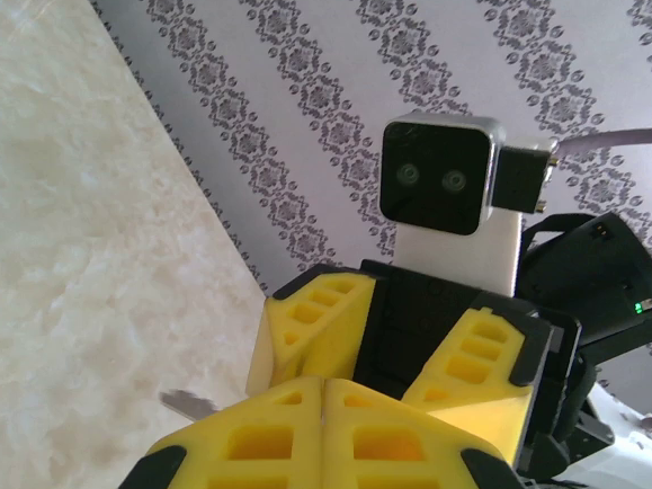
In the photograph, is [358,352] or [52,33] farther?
[52,33]

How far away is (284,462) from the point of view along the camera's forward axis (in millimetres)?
61

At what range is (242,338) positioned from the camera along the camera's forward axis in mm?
575

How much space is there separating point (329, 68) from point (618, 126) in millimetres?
381

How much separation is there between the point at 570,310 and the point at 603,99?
0.450 m

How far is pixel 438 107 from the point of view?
1.959 feet

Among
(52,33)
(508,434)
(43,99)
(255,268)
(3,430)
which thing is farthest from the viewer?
(255,268)

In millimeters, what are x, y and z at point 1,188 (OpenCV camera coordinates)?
(-280, -48, 374)

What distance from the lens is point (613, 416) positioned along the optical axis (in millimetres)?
305

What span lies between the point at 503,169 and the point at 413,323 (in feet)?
0.223

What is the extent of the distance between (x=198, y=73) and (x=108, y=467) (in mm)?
540

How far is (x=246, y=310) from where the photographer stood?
0.607 meters

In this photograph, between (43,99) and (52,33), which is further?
(52,33)

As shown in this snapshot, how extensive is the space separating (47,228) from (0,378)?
0.461 feet

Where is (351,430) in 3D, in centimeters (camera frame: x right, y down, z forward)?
(0.4, 2.9, 7.0)

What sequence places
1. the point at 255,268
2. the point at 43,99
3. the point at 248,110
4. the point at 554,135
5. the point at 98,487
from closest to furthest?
1. the point at 98,487
2. the point at 43,99
3. the point at 554,135
4. the point at 248,110
5. the point at 255,268

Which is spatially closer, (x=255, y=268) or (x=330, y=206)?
(x=330, y=206)

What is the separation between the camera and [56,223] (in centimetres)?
40.6

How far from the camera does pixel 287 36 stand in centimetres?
61.9

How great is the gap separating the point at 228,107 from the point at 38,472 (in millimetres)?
521

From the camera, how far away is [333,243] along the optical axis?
0.692m

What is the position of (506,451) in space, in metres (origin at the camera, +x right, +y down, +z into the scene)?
(0.044, 0.051, 0.109)

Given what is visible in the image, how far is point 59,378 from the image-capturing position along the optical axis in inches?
13.67
